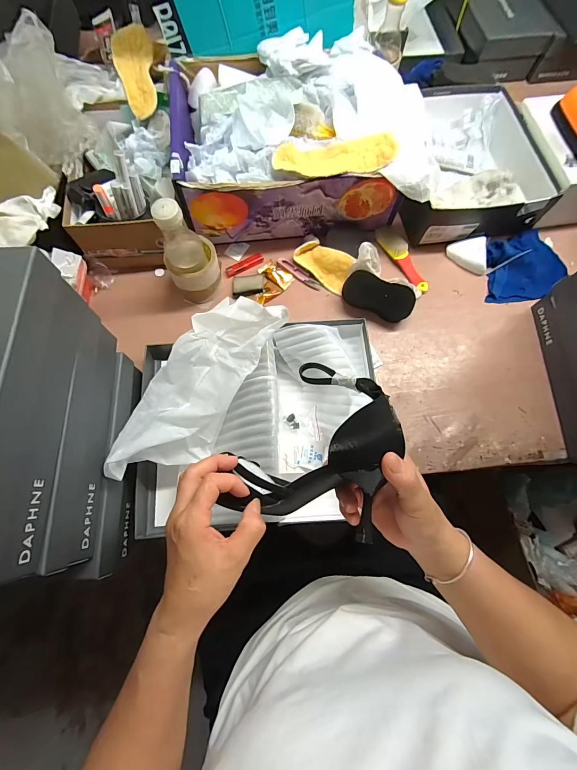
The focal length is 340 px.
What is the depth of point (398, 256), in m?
0.648
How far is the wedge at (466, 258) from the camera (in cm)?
66.3
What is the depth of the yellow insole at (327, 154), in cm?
55.2
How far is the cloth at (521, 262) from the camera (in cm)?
66.0
